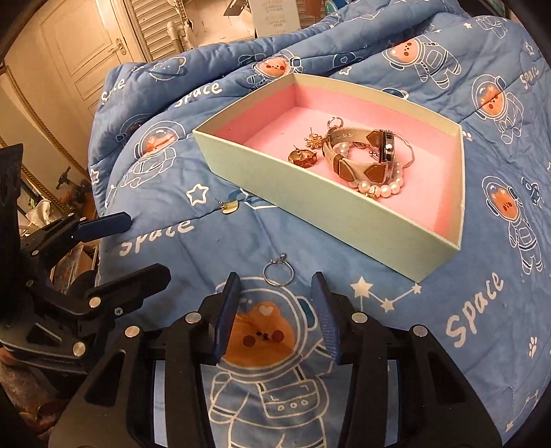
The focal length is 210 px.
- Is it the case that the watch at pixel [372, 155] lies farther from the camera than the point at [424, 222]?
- Yes.
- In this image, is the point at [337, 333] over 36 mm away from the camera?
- Yes.
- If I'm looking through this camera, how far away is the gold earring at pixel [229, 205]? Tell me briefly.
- Maybe 167 mm.
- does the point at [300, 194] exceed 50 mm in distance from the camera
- Yes.
